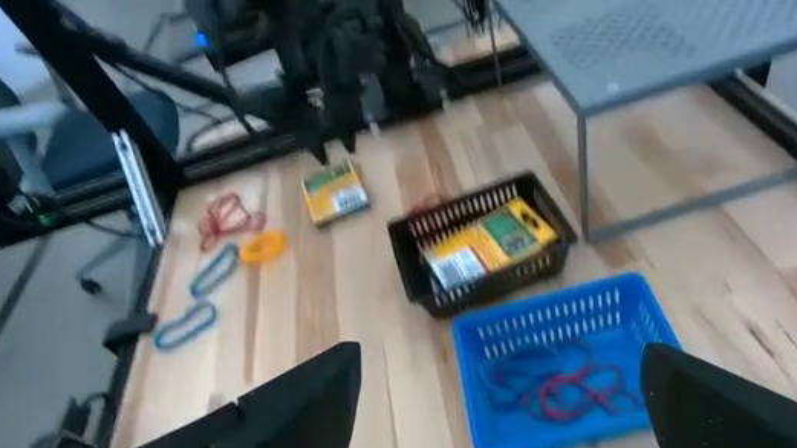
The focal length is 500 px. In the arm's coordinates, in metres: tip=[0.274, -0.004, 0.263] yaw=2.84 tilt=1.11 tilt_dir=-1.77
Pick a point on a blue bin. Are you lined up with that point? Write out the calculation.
Blue bin: pixel (601, 312)
Going straight down, the gripper lands: below the image
Gap right in the image ≈ 0.058 m
Gap up in the image ≈ 0.193 m
Image right, in the arm's axes = (cos(yaw), sin(yaw)) = (cos(2.84), sin(2.84)) = (-0.955, 0.297)
Image up, in the arm's axes = (-sin(yaw), cos(yaw)) = (-0.297, -0.955)
Move = gap right * image right + gap up * image up = 0.058 * (-0.955, 0.297) + 0.193 * (-0.297, -0.955) = (-0.113, -0.167) m
New position = tip + move = (0.274, -0.004) + (-0.113, -0.167) = (0.161, -0.171) m
Distance to move = sqrt((-0.113)^2 + (-0.167)^2) = 0.202 m
Lined up (within 0.02 m)? 0.202 >= 0.02, so no
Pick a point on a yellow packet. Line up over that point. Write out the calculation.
Yellow packet: pixel (510, 234)
Going straight down, the gripper lands: below the image
Gap right in the image ≈ -0.009 m
Gap up in the image ≈ 0.291 m
Image right, in the arm's axes = (cos(yaw), sin(yaw)) = (cos(2.84), sin(2.84)) = (-0.955, 0.297)
Image up, in the arm's axes = (-sin(yaw), cos(yaw)) = (-0.297, -0.955)
Move = gap right * image right + gap up * image up = -0.009 * (-0.955, 0.297) + 0.291 * (-0.297, -0.955) = (-0.078, -0.281) m
New position = tip + move = (0.274, -0.004) + (-0.078, -0.281) = (0.196, -0.285) m
Distance to move = sqrt((-0.078)^2 + (-0.281)^2) = 0.292 m
Lined up before the move (within 0.02 m)? 0.292 >= 0.02, so no
